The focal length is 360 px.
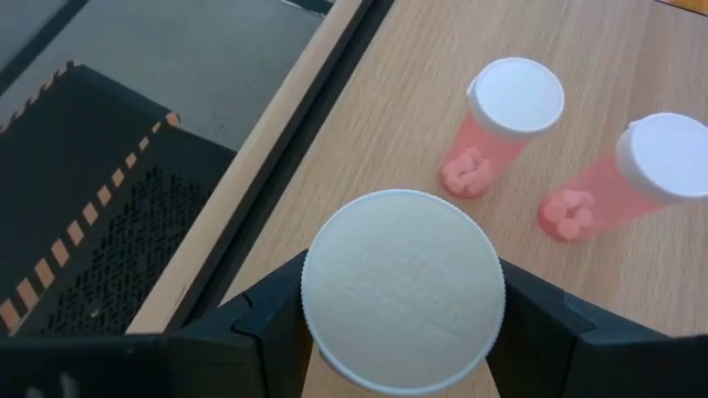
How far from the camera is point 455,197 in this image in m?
0.157

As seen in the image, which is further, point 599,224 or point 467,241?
point 599,224

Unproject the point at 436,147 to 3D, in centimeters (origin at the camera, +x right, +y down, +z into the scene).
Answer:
(3.6, -2.5, 16.5)

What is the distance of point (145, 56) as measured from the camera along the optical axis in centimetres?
126.3

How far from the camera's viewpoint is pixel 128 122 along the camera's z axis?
1155 mm

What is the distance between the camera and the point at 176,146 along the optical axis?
0.507 metres

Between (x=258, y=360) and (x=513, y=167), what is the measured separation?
14.2 cm

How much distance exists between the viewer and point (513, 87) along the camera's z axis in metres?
0.104

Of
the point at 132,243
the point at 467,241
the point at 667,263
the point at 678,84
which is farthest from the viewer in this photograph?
the point at 132,243

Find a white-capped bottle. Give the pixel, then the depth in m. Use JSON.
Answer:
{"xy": [404, 290], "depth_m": 0.078}

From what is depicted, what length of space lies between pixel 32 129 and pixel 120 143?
0.299 metres

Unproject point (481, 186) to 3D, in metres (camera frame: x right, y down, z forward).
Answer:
(0.051, -0.007, 0.148)

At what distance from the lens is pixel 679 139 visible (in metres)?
0.099

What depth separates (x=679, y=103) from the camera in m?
0.174

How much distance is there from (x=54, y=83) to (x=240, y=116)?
2.155 ft

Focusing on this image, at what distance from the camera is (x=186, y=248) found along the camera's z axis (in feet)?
0.619

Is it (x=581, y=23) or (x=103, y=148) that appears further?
(x=103, y=148)

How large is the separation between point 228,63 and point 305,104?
3.988 ft
